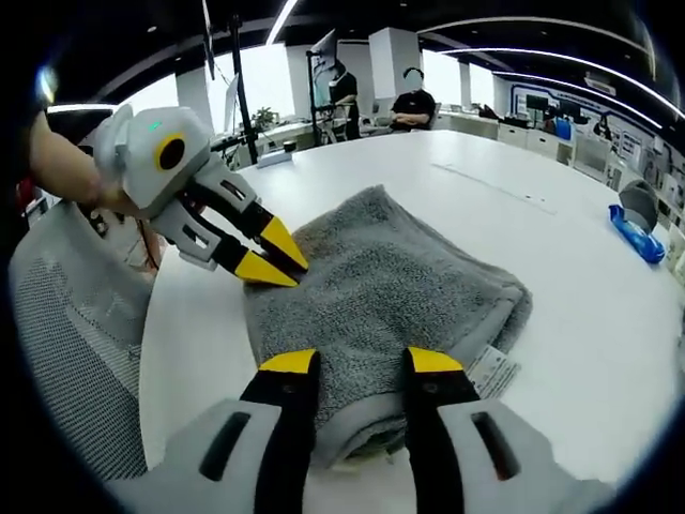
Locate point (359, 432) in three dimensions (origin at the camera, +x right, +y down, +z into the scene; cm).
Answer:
(0.2, 8.6, 8.1)

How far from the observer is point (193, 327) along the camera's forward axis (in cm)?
16.5

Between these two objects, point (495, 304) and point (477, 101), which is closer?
point (495, 304)

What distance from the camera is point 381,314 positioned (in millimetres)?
131

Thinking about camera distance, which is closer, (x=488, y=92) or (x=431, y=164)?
(x=431, y=164)

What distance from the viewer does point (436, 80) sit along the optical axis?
4.008 metres

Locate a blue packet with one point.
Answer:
(637, 233)

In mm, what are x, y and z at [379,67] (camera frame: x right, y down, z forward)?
(482, -3595, 3381)

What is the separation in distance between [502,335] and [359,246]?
120 millimetres

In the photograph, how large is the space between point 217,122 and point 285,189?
4286 millimetres

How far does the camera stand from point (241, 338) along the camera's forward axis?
15.6 cm

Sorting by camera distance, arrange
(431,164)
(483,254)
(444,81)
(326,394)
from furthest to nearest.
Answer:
(444,81) → (431,164) → (483,254) → (326,394)

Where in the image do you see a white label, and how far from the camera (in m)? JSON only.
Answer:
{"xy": [493, 372], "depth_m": 0.096}

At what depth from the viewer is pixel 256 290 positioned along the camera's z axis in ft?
0.578

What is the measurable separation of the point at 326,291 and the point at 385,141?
2.385 ft

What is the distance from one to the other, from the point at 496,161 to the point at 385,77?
13.910 feet

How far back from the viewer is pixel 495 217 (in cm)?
26.3

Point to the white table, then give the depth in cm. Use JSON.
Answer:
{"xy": [515, 193], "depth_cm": 32.5}

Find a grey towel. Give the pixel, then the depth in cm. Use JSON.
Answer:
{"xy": [396, 280], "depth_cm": 14.3}

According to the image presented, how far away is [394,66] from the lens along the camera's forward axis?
3.141 meters

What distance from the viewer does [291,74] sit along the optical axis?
3.357m

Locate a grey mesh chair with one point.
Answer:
(75, 344)
